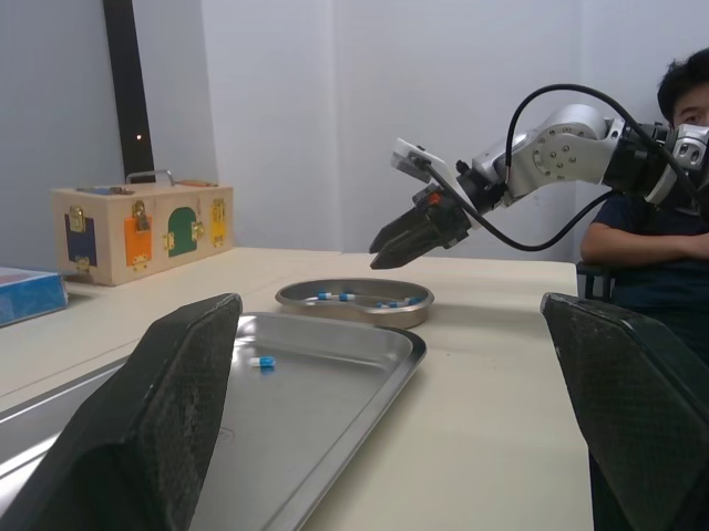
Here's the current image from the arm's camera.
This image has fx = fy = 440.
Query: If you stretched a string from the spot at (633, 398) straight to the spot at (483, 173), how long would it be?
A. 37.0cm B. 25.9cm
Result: A
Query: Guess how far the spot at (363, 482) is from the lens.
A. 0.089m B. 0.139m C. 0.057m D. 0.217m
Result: D
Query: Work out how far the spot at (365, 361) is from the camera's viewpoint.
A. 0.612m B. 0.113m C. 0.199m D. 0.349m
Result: D
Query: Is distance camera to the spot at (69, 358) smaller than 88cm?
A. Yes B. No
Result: A
